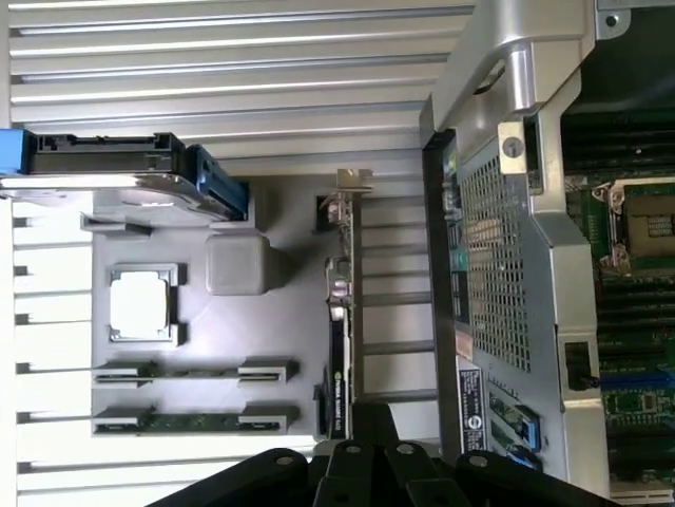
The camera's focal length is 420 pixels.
range to the square processor chip seen at (141, 306) ... 31.8 centimeters
the upright green expansion card seen at (339, 316) z distance from camera ... 26.0 centimeters
the spot at (258, 81) camera depth ... 35.1 centimeters
